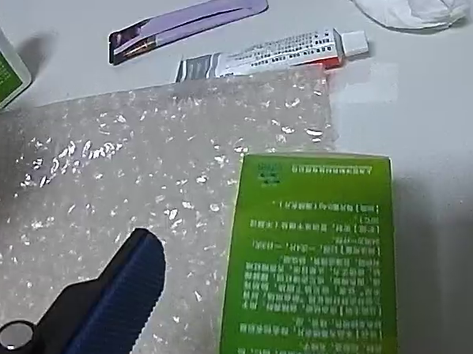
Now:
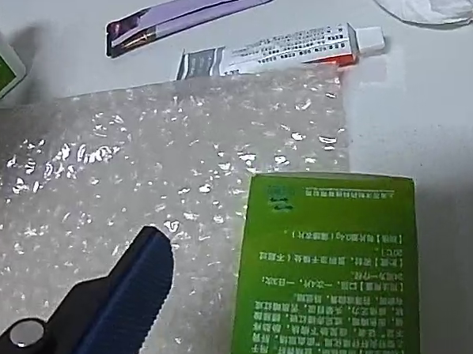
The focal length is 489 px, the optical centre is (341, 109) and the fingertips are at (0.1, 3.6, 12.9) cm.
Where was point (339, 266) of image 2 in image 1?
[322, 232]
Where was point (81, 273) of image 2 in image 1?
[81, 264]
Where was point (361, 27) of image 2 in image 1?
[346, 31]
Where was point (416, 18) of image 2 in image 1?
[398, 24]
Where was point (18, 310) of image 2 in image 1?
[23, 300]
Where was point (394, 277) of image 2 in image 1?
[371, 242]
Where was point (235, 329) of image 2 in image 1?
[227, 291]
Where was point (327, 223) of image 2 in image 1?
[311, 194]
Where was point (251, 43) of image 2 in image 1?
[244, 49]
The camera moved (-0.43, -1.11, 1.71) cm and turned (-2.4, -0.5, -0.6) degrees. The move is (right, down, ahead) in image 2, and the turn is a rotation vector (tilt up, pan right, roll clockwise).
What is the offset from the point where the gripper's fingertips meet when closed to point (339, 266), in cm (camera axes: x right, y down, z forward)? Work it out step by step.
In image 1: (322, 232)
Lens distortion: small
Without the rotation = (322, 232) rotated by (2.4, 0.5, 0.6) degrees = (325, 210)
Parallax in y = 210 − 266 = -56 px
Pixels from centre = 210 − 109 = 101 px
Depth = (focal length × move down − pixels from centre × move ahead) ÷ parallax = (489 × (-1.11) − 101 × 1.71) ÷ (-56) = (-542.79 − 172.71) ÷ (-56) = -715.5 ÷ (-56) = 12.8 cm
Right of the camera ≈ 0.0 cm
Down from the camera ≈ 4.3 cm
From the fingertips = (right, down, depth) − fingertips = (0.0, 4.3, 12.8) − (0.1, 3.6, 12.9) = (-0.1, 0.7, -0.1) cm
Between the fingers? yes
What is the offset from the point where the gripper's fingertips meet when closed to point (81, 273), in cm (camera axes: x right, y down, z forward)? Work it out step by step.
In image 1: (81, 264)
Lens distortion: too large to triangulate
Depth by eye ≈ 18.2 cm
Right of the camera ≈ -11.3 cm
Down from the camera ≈ 7.2 cm
From the fingertips = (right, down, depth) − fingertips = (-11.3, 7.2, 18.2) − (0.1, 3.6, 12.9) = (-11.4, 3.6, 5.3) cm
Between the fingers? no
